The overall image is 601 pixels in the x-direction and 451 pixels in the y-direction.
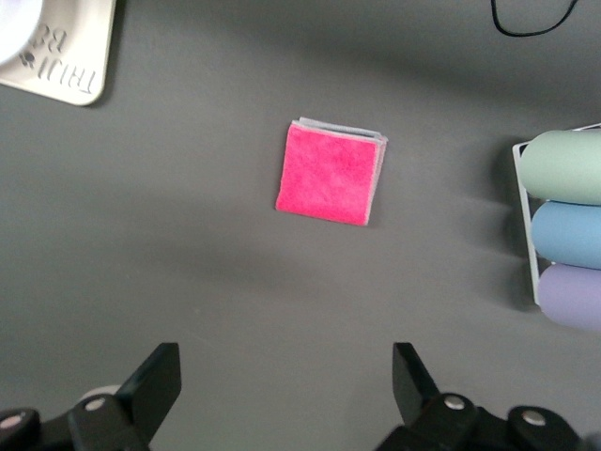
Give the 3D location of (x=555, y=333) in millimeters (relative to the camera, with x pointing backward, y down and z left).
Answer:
(-503, 149, -352)

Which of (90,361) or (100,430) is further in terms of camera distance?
(90,361)

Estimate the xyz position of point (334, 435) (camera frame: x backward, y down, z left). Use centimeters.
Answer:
(-55.7, 32.3, -4.8)

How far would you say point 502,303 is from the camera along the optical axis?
49.9cm

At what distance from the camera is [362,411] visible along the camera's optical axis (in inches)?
21.51

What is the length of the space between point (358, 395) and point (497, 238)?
0.988 feet

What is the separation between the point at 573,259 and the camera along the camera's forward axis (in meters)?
0.386

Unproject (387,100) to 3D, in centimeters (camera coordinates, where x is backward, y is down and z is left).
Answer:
(-45.5, -15.9, -10.5)

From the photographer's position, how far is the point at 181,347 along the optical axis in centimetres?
54.4

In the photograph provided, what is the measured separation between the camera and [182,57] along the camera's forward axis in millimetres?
461

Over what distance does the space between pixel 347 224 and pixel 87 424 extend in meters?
0.413

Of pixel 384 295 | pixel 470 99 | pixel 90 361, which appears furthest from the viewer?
pixel 90 361

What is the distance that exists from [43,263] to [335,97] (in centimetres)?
48.3

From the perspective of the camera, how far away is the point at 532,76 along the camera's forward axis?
439 millimetres

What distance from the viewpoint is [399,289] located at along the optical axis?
0.504m

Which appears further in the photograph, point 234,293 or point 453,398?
point 234,293

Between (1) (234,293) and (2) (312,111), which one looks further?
(1) (234,293)

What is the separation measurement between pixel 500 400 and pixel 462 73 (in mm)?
461

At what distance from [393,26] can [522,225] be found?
0.303 m

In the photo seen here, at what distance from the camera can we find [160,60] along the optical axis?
464mm

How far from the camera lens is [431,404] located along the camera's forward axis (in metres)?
0.108

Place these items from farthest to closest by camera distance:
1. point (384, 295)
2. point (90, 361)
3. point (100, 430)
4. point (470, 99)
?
1. point (90, 361)
2. point (384, 295)
3. point (470, 99)
4. point (100, 430)

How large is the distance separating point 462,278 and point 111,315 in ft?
1.678
